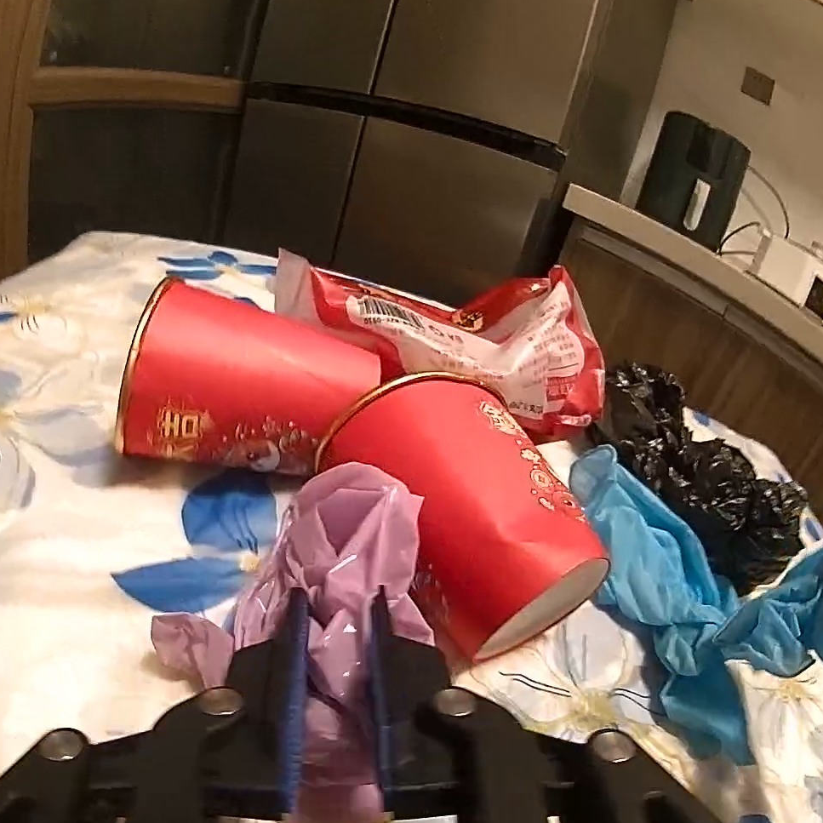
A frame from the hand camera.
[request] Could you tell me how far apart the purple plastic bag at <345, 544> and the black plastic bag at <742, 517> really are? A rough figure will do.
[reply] 19 cm
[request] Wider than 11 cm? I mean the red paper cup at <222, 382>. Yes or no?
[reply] no
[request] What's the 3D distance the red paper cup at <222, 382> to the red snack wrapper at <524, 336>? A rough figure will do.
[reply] 12 cm
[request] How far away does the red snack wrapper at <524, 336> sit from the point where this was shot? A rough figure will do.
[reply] 20 cm
